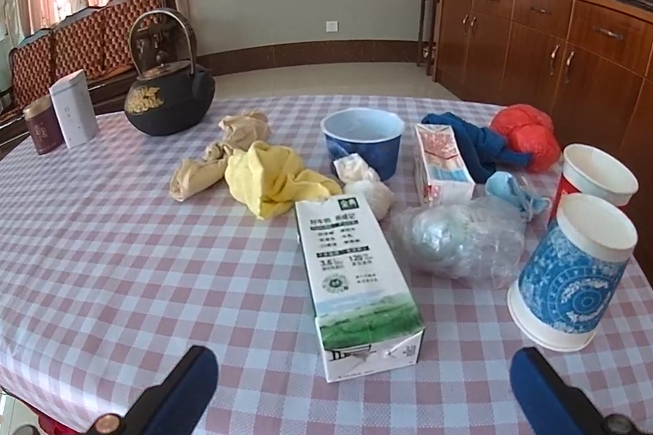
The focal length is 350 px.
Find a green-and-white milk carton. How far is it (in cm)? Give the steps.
Location: (357, 283)
Edge pixels: (309, 293), (403, 274)
Size in the image = √((403 − 309)² + (293 − 274)²) = 96 px
True size ≈ 5.3 cm
Depth = focal length × true size ÷ size in the image = 350 × 5.3 ÷ 96 = 19.3 cm
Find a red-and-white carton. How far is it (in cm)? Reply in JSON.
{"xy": [442, 166], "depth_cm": 26.7}
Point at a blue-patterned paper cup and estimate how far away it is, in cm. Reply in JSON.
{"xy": [576, 271], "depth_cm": 16.4}
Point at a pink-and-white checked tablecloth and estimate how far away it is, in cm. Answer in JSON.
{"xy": [86, 260], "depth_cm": 25.2}
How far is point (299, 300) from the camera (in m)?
0.230
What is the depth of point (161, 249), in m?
0.264
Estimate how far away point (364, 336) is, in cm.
16.6
